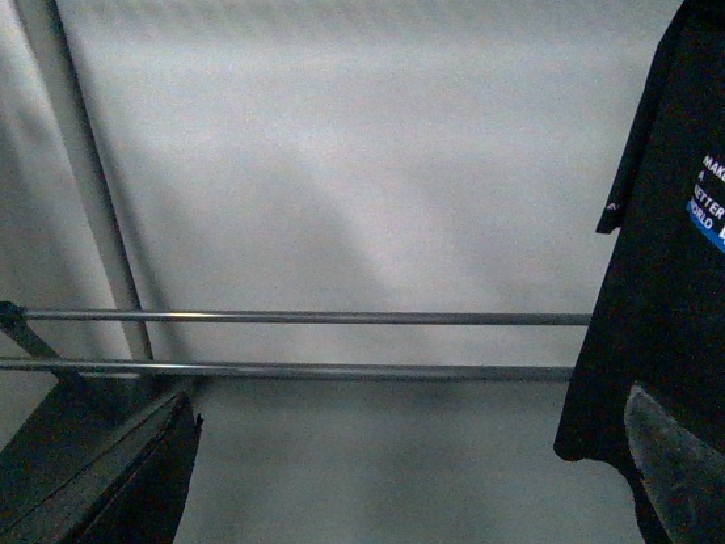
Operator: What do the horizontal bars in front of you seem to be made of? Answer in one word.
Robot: Metal
Operator: camera to the black T-shirt at (682, 289) distance pls
No need to be exact. Reply in plain English.
Robot: Somewhere near 664 millimetres.
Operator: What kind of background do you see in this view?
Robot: There is a plain, pale grey-white surface behind everything, darker towards the bottom.
Operator: depth of the spot at (60, 57)
No need to be exact. Reply in plain English.
Robot: It's about 1226 millimetres away.
Operator: From where the camera sits, does the spot at (164, 527) lie nearer than the spot at (681, 108)? (Y/N)
Robot: Y
Operator: How far back from the lens is the spot at (645, 439)? No need to be exact. Reply in plain English.
Robot: About 94 millimetres.
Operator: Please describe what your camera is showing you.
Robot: I see two thin horizontal bars running across the view in front of a plain pale background. A piece of black clothing with white lettering and a blue patch hangs on the right. Dark gripper fingers poke in at the lower left and lower right corners.
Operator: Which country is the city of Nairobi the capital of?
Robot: Nairobi is the capital of Kenya.
